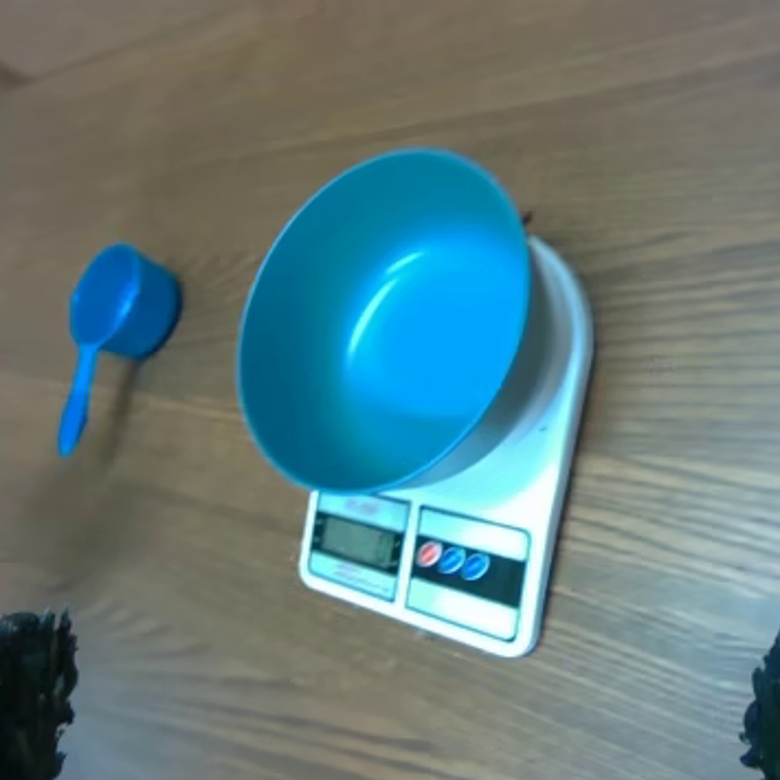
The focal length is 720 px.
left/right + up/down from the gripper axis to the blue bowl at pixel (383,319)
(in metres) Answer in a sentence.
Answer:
The gripper should go 0.025 meters to the left and 0.059 meters down.
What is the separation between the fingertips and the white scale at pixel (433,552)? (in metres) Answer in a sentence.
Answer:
From the fingertips, the distance to the white scale comes to 0.282 meters.
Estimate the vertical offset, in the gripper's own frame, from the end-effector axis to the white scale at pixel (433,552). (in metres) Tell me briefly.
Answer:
It's 0.159 meters down in the gripper's frame.
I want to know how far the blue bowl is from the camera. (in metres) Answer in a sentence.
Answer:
From the viewpoint of this photo, the blue bowl is 0.404 meters away.
